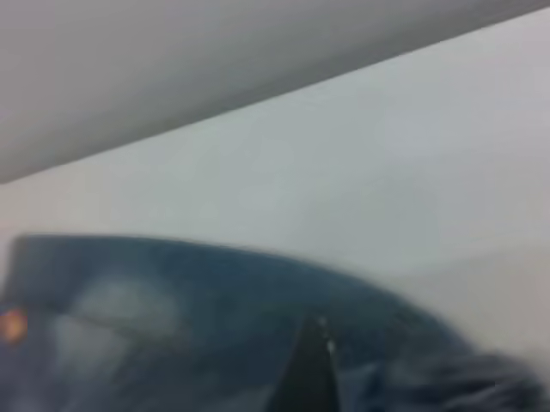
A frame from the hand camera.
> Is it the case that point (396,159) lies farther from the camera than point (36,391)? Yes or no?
no
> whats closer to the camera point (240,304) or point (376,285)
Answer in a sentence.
The nearer to the camera, of point (240,304) and point (376,285), is point (376,285).
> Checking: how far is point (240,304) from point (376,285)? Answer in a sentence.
The vector from point (240,304) to point (376,285) has a length of 10.0cm.
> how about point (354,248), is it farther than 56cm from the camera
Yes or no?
no
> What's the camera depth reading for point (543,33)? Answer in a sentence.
The depth of point (543,33) is 30.0cm.
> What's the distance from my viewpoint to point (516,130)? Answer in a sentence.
The camera is separated from point (516,130) by 28.2cm.
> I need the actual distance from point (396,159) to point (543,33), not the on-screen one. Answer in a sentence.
The segment joining point (396,159) and point (543,33) has a length of 10.7cm.
